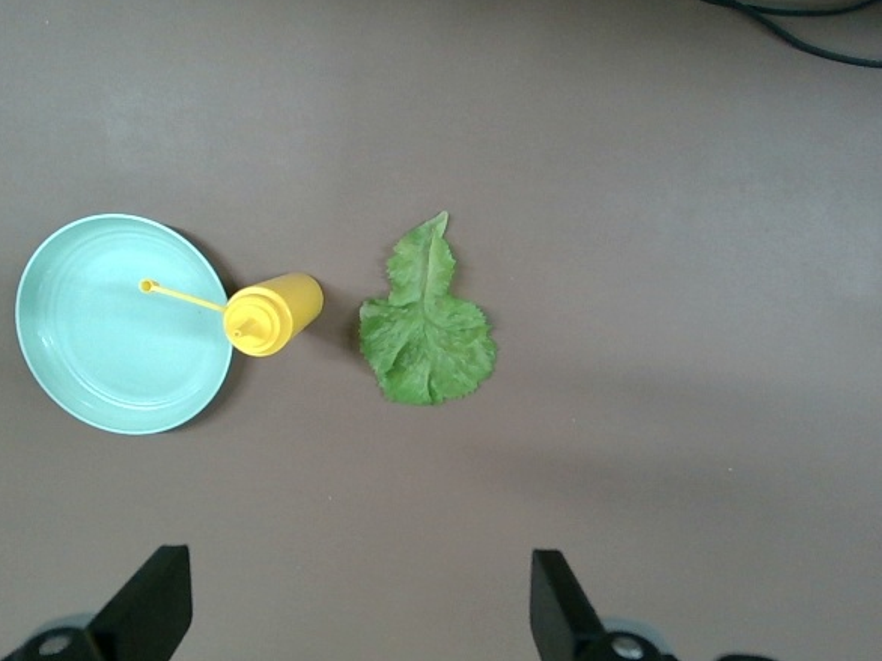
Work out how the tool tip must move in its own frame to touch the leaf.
3.6 centimetres to the right; 1.9 centimetres up; 36.5 centimetres forward.
